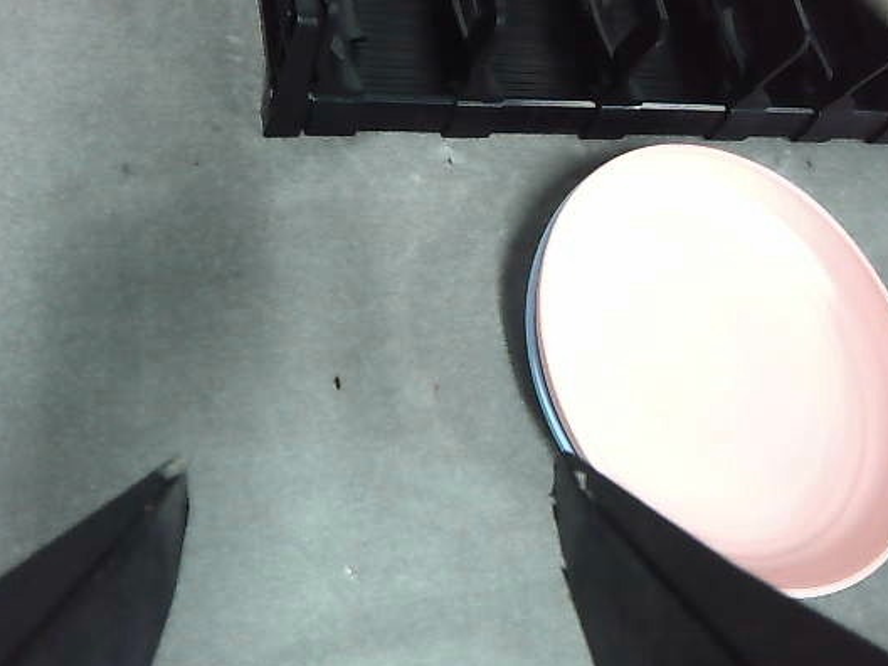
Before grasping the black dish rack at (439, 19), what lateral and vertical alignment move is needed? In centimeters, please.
right: 3.2 centimeters, up: 6.7 centimeters
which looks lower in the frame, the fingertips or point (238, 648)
point (238, 648)
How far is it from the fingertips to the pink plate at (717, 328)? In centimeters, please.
29.8 centimeters
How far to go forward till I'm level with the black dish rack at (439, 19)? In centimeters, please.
30.0 centimeters
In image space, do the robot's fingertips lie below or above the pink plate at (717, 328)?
below
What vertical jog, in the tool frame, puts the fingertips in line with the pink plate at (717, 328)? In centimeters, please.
down: 7.3 centimeters
